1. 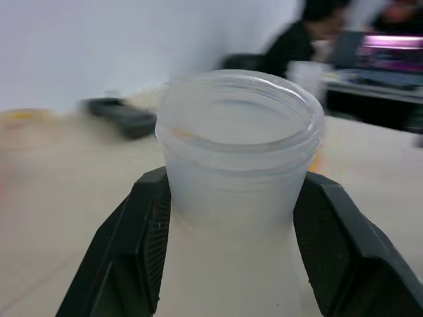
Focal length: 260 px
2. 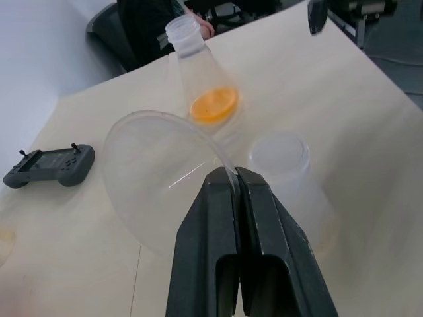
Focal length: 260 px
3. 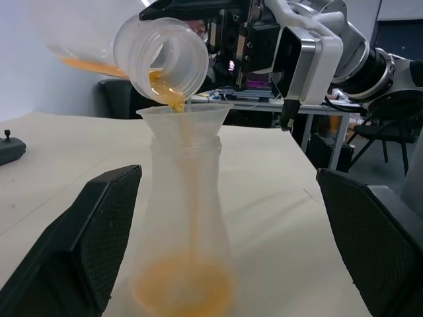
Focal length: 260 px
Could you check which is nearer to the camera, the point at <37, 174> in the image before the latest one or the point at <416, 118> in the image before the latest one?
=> The point at <416, 118> in the image before the latest one.
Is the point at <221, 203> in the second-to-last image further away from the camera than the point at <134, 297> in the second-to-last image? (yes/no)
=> No.
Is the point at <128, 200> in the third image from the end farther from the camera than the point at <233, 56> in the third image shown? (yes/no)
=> No.
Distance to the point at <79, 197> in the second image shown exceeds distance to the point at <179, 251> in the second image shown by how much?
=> 43.9cm.
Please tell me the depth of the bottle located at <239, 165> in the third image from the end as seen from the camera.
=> 6.4cm.
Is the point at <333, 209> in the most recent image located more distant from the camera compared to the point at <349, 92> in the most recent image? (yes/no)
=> No.
